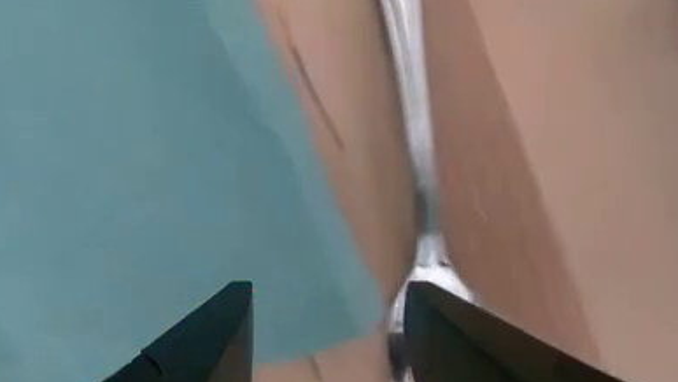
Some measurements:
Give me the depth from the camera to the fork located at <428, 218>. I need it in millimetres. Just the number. 154
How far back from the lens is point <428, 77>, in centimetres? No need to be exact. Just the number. 15
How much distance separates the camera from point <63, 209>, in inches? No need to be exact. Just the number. 6
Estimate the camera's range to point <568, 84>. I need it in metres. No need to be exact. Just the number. 0.16
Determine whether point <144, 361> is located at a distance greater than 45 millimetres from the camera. yes
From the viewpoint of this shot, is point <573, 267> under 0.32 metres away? yes
